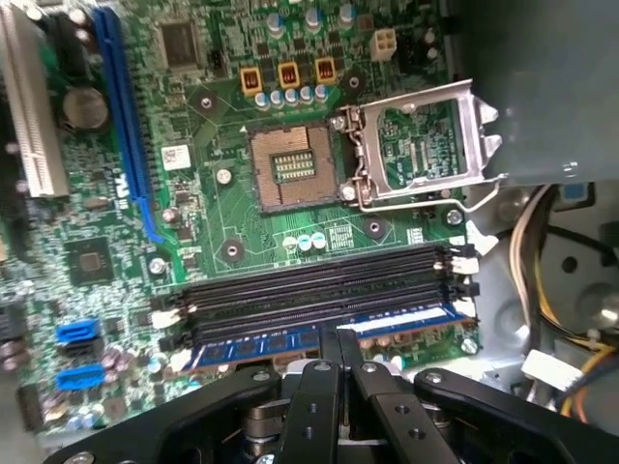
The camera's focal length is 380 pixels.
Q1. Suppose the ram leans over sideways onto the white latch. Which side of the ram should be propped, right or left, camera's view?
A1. Right

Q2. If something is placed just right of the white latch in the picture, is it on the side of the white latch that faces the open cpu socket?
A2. No

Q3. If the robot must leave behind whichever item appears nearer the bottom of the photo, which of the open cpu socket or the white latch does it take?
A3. The open cpu socket

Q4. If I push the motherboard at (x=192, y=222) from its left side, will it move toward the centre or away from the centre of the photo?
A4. Toward the centre

